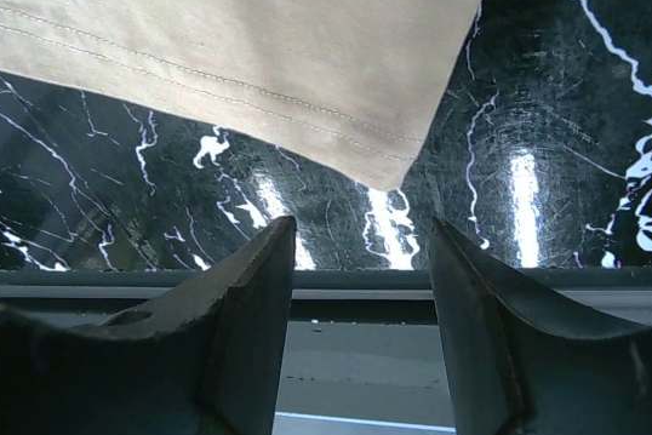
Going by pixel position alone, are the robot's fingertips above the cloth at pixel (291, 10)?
No

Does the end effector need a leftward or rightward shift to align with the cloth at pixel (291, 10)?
Left

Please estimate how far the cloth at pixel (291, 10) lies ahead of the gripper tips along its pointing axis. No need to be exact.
5 cm

